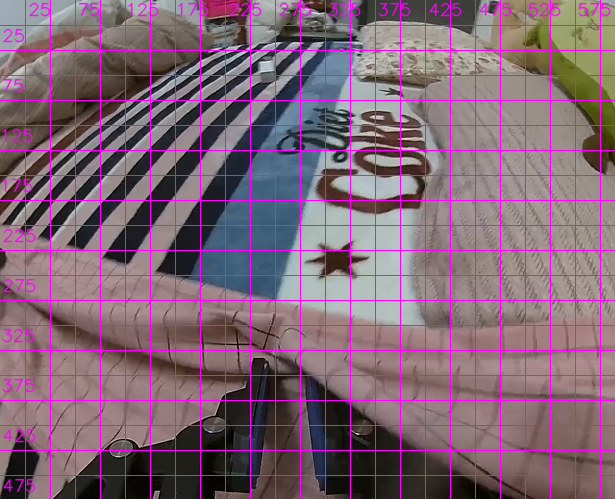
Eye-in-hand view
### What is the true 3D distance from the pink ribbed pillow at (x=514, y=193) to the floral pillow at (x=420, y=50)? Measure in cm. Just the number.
45.7

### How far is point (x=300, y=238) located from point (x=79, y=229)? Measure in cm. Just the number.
23.3

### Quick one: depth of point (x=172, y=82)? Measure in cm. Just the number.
59.5

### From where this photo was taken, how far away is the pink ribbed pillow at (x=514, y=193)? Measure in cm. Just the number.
16.9

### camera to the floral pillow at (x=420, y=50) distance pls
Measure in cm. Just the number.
46.0

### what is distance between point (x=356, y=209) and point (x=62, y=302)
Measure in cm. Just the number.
23.4

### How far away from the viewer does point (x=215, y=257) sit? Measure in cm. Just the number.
21.8

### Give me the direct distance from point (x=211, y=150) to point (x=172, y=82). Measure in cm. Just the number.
44.0

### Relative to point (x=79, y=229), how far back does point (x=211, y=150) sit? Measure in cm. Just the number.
7.9

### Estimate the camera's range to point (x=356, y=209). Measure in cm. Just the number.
24.7

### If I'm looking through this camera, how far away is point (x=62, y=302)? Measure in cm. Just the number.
15.4

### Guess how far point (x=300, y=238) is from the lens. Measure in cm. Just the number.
22.8

